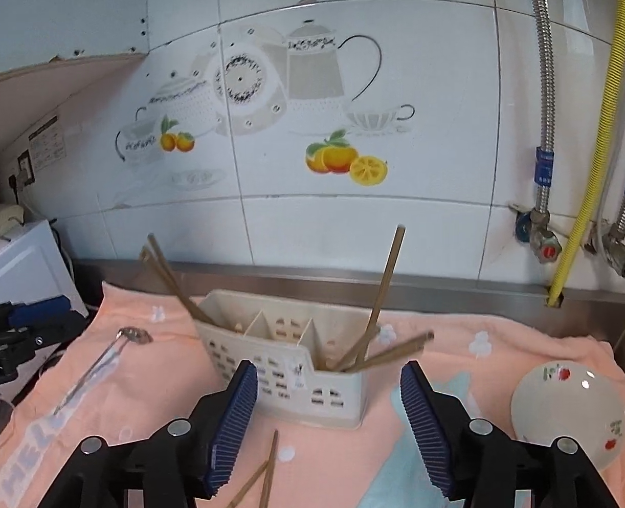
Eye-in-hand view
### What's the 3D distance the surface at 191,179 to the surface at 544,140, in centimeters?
46.3 cm

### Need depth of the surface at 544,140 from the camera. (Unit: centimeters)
25.4 cm

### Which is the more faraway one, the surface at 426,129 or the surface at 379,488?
the surface at 426,129

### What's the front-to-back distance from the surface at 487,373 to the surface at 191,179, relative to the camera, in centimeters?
6.4 cm

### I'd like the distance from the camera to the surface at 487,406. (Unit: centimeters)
32.9 cm

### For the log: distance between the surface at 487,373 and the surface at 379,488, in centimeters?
22.7 cm

